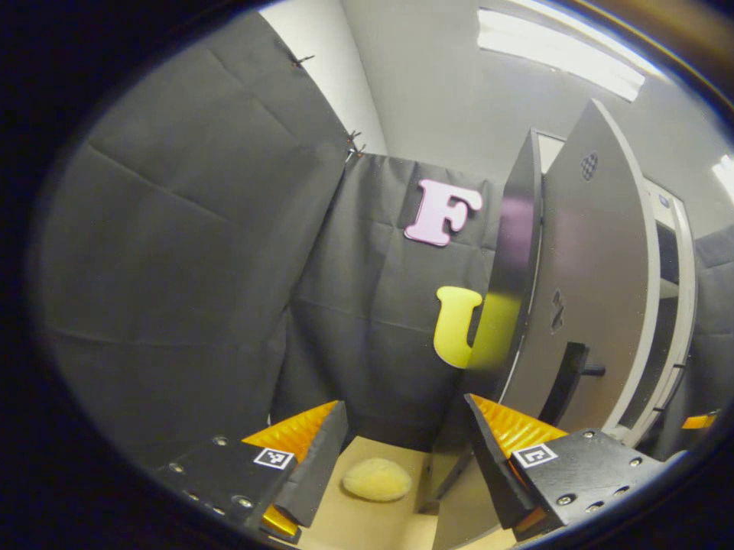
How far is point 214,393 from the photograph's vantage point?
0.532 metres

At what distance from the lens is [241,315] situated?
652 millimetres

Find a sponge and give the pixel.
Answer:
[377, 480]

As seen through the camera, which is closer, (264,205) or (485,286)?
(264,205)

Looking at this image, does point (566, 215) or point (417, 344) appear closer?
point (566, 215)

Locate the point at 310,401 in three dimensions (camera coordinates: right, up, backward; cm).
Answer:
(-22.8, -53.9, -79.7)

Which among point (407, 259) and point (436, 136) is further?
point (436, 136)

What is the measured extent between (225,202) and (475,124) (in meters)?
2.352

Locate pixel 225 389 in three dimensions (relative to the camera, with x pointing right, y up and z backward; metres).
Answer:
(-0.442, -0.382, -0.571)

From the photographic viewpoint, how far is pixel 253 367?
689 mm

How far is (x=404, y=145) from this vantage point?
253.8cm

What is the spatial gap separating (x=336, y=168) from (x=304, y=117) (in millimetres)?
344

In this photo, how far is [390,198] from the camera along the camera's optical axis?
1.031 m

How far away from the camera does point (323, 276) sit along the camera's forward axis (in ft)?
2.971

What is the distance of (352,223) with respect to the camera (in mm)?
987

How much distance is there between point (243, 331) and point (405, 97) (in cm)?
246.7

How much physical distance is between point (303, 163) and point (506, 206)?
2.412 feet

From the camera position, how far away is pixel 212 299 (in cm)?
55.6
